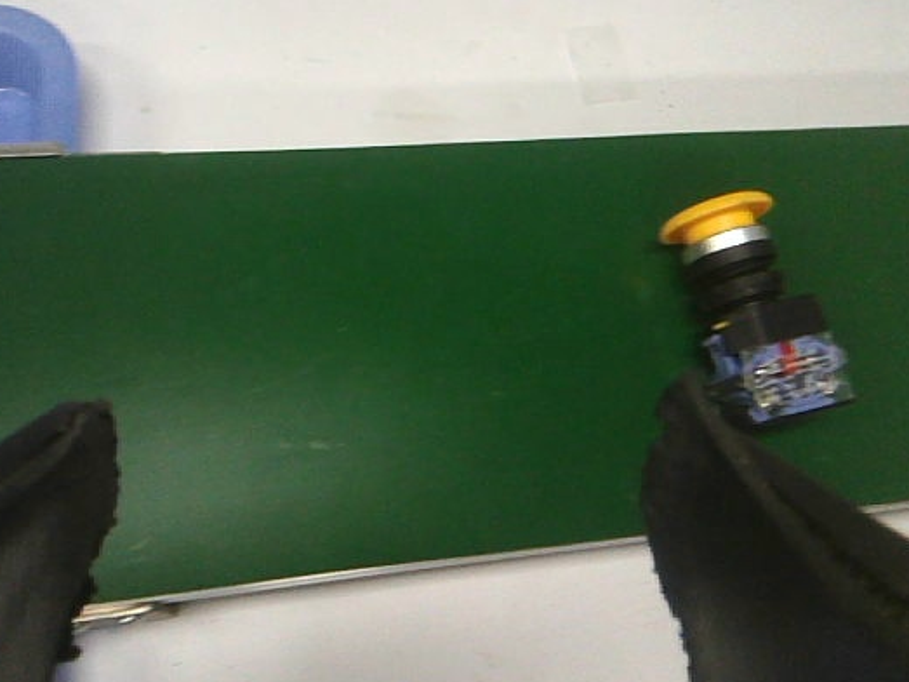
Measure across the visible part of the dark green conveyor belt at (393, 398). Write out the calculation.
Real size ~ 14.7 cm
Edges: (384, 149), (399, 561)
Apparent size = sqrt((399 - 384)**2 + (561 - 149)**2) = 412 px
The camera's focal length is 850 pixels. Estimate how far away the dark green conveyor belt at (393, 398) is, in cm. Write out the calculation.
Depth = focal length * real size / apparent size = 850 * 14.7 / 412 = 30.3 cm
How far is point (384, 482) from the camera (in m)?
0.275
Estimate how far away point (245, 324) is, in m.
0.289
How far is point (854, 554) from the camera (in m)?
0.073
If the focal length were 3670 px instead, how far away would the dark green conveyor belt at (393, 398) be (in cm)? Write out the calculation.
Depth = focal length * real size / apparent size = 3670 * 14.7 / 412 = 130.9 cm
